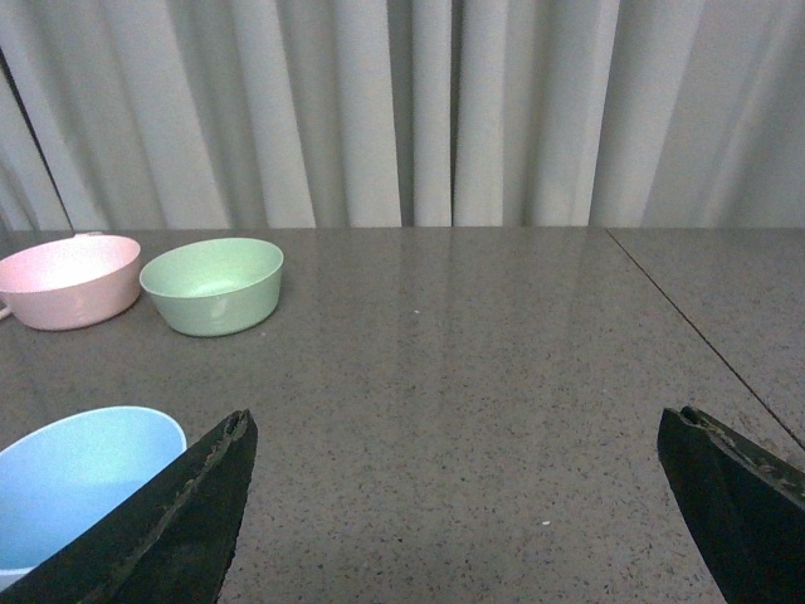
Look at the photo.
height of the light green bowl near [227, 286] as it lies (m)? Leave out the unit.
0.047
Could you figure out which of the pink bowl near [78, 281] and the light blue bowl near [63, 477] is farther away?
pink bowl
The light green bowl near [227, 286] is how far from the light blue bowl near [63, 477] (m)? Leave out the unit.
0.285
